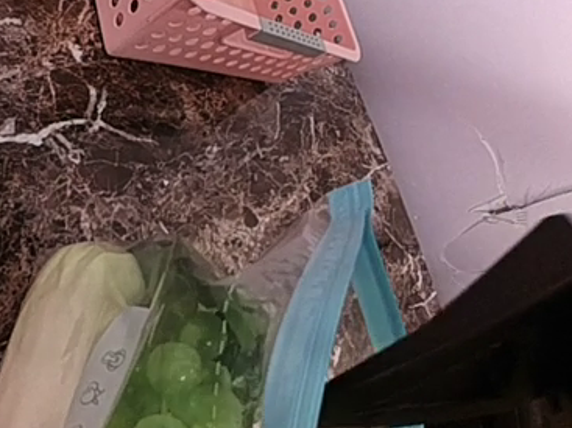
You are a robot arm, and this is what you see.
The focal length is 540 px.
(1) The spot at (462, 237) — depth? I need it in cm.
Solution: About 68 centimeters.
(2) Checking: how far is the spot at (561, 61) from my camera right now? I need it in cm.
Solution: About 57 centimeters.
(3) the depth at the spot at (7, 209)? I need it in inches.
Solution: About 9 inches.
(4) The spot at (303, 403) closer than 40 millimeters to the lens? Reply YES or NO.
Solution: NO.
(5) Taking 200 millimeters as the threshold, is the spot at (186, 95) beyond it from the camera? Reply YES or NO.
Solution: YES.
